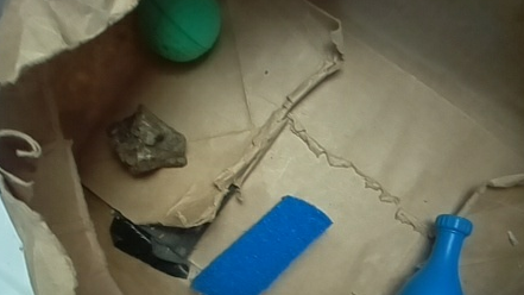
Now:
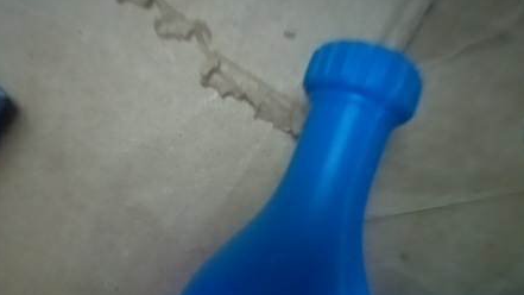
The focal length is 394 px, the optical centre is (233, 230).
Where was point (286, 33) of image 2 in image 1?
[424, 201]
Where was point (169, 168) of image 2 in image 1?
[381, 248]
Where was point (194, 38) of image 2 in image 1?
[393, 202]
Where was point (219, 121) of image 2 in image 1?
[400, 231]
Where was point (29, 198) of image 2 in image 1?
[325, 258]
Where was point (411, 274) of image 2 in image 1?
[468, 288]
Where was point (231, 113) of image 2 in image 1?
[405, 229]
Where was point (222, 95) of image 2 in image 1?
[402, 222]
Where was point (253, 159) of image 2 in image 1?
[412, 245]
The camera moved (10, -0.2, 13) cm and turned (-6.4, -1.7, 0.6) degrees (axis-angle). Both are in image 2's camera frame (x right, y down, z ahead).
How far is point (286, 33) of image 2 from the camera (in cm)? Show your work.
Same point in image 1: (424, 201)
Lens distortion: small
Corrected for the turn = (424, 201) rotated by (6.4, 1.7, -0.6) degrees = (441, 153)
Disparity in x = 441 - 286 = 155 px
Pixels from centre = 441 - 233 = 208 px
Depth = (focal length × move right - pixels from centre × move ahead) / disparity = (394 × 10 - 208 × 13) / 155 = (3940 - 2704) / 155 = 1236 / 155 = 8.0 cm
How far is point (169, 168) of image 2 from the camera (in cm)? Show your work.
Same point in image 1: (381, 248)
Lens distortion: small
Corrected for the turn = (381, 248) rotated by (6.4, 1.7, -0.6) degrees = (395, 202)
Disparity in x = 395 - 169 = 226 px
Pixels from centre = 395 - 233 = 162 px
Depth = (focal length × move right - pixels from centre × move ahead) / disparity = (394 × 10 - 162 × 13) / 226 = (3940 - 2106) / 226 = 1834 / 226 = 8.1 cm
